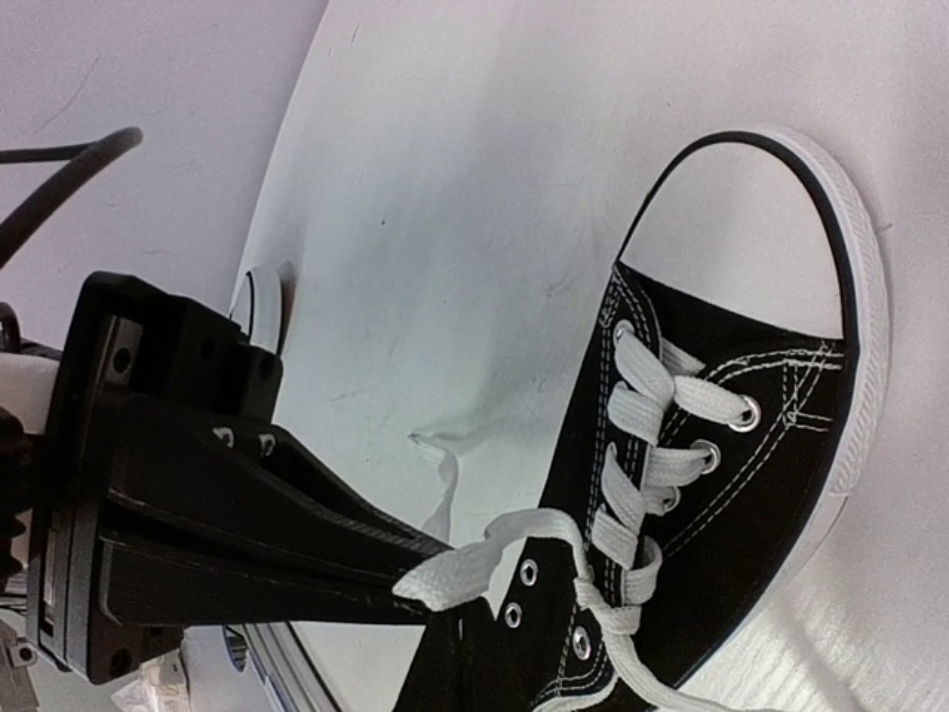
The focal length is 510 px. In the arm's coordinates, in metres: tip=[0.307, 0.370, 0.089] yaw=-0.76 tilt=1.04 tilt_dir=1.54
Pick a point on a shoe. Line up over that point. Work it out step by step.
Shoe: at (722, 414)
Spot straight below the gripper: (474, 612)
Error right in the picture ≈ 0.034 m
Error up in the picture ≈ 0.040 m
Picture right, in the arm's axes = (cos(yaw), sin(yaw)) = (cos(-0.76), sin(-0.76)) = (0.725, -0.689)
Picture up, in the arm's axes = (-sin(yaw), cos(yaw)) = (0.689, 0.725)
Move = error right × picture right + error up × picture up = 0.034 × (0.725, -0.689) + 0.040 × (0.689, 0.725) = (0.052, 0.006) m
New position = tip + move = (0.307, 0.370) + (0.052, 0.006) = (0.359, 0.376) m
Length of the move = √(0.052² + 0.006²) = 0.052 m
Lined up before the move (within 0.02 m)? 0.052 ≥ 0.02, so no
